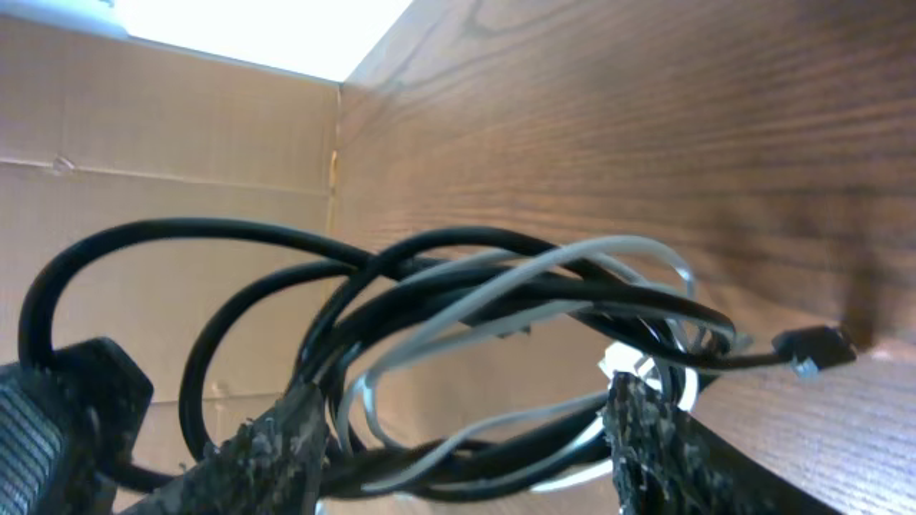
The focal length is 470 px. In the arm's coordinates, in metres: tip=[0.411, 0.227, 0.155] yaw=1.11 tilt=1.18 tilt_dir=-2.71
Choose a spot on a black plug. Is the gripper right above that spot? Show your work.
Black plug: pixel (816, 348)
Where the gripper would land: (845, 391)
Gap right in the image: about -0.002 m
Gap up in the image: about 0.015 m
Image right, in the arm's axes = (cos(yaw), sin(yaw)) = (cos(1.11), sin(1.11)) = (0.445, 0.896)
Image up, in the arm's axes = (-sin(yaw), cos(yaw)) = (-0.896, 0.445)
Move = gap right * image right + gap up * image up = -0.002 * (0.445, 0.896) + 0.015 * (-0.896, 0.445) = (-0.014, 0.005) m
Target = tip + move = (0.411, 0.227) + (-0.014, 0.005) = (0.397, 0.232) m
Length of the move = sqrt((-0.014)^2 + 0.005^2) = 0.015 m
Lined up (within 0.02 m)? 0.015 < 0.02, so yes
